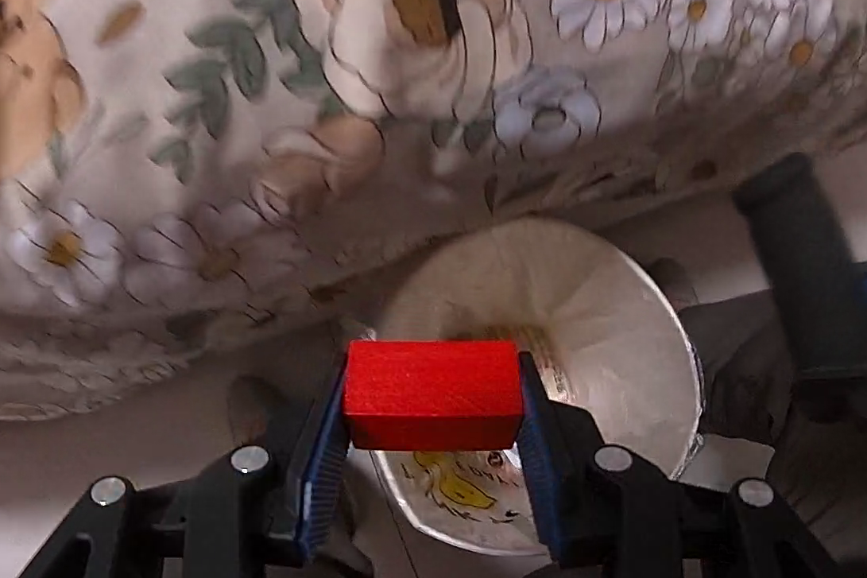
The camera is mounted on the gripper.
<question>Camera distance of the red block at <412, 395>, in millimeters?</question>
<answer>103 mm</answer>
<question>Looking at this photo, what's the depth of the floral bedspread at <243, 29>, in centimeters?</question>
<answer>14.2 cm</answer>
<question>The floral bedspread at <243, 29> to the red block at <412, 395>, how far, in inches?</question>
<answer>5.0 in</answer>
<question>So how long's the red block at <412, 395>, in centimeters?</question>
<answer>3.9 cm</answer>
